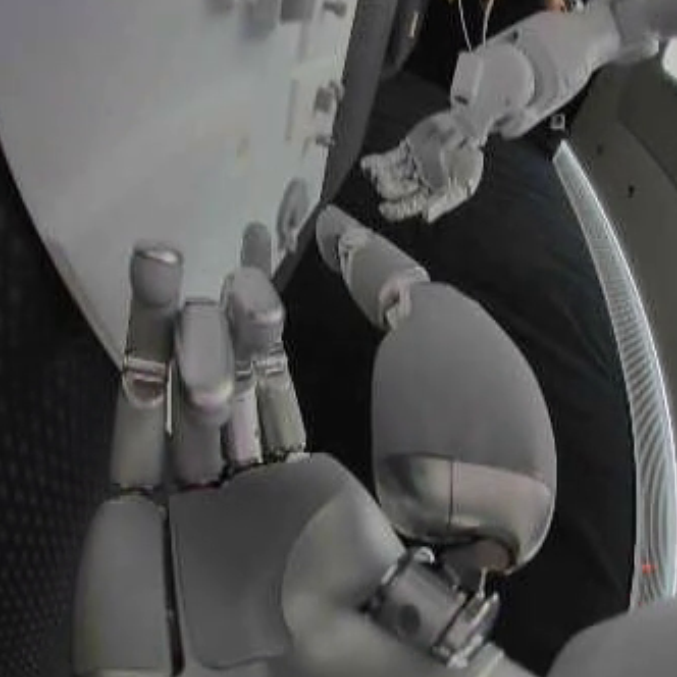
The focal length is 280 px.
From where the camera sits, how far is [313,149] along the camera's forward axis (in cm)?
31.8

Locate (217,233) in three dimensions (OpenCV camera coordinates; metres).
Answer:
(-0.088, -0.061, 0.180)

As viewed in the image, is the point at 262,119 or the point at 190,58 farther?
the point at 262,119

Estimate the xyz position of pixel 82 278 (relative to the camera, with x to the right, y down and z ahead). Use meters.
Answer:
(-0.111, -0.018, 0.084)

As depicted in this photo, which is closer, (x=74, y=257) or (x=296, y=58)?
(x=74, y=257)

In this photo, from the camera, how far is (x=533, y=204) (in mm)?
1436

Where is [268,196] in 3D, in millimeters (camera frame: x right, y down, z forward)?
(-67, -110, 244)

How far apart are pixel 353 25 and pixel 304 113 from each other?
0.165m

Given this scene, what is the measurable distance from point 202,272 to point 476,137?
38.4cm

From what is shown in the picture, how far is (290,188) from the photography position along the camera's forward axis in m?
0.293

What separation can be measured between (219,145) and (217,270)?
0.082 meters

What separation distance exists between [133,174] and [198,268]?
0.084 meters

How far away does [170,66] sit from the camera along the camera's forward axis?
8.1 cm

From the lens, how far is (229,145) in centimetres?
15.1

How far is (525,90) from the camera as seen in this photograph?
25.1cm

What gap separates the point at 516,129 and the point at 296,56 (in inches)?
12.54

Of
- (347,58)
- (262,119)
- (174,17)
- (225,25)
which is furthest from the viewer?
(347,58)

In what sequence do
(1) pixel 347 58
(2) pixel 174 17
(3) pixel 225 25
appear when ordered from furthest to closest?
(1) pixel 347 58 > (3) pixel 225 25 > (2) pixel 174 17

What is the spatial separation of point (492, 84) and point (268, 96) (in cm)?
30.6

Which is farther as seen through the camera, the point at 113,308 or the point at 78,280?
the point at 113,308

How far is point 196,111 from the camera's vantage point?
11.0cm

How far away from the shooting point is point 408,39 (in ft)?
3.327

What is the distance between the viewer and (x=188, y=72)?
9.3 cm
